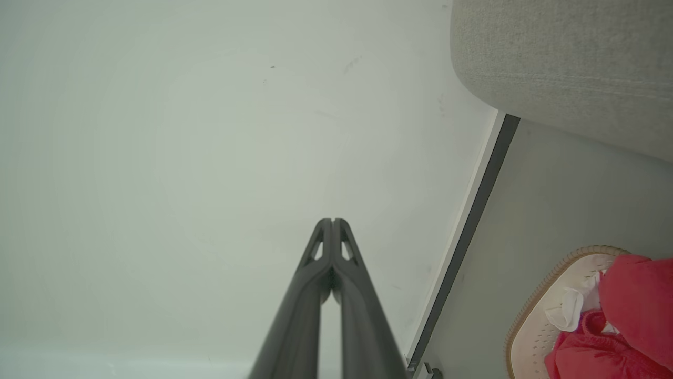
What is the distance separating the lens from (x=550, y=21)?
177mm

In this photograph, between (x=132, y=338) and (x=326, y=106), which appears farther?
(x=132, y=338)

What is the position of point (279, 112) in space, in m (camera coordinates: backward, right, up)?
(-0.583, -0.128, 0.218)

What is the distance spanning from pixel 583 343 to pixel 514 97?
13.57 inches

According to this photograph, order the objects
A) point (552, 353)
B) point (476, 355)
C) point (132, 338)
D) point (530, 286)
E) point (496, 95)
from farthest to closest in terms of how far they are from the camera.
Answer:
point (132, 338)
point (476, 355)
point (530, 286)
point (552, 353)
point (496, 95)

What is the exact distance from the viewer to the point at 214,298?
83.7 cm

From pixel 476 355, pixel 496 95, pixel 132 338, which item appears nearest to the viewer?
pixel 496 95

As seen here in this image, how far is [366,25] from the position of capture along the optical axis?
1.682 ft

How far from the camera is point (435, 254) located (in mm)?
814

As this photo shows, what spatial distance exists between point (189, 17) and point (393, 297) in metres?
0.92

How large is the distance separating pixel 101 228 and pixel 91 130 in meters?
0.27

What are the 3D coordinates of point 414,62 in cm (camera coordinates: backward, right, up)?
(-55.1, 16.8, 31.6)

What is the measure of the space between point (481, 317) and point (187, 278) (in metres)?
0.88

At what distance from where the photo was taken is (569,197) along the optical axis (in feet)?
1.61

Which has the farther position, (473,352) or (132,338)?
(132,338)

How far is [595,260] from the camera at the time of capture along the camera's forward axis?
1.061 ft

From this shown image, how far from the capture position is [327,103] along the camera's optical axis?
57.9 cm

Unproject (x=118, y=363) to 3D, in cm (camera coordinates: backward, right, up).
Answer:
(-96.2, -85.0, -60.2)

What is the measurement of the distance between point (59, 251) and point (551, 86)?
3.677 ft

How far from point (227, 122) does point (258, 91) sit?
101 mm

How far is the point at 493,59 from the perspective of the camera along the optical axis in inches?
9.85

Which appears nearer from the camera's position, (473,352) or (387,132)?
(387,132)

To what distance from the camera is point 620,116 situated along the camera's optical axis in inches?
6.42
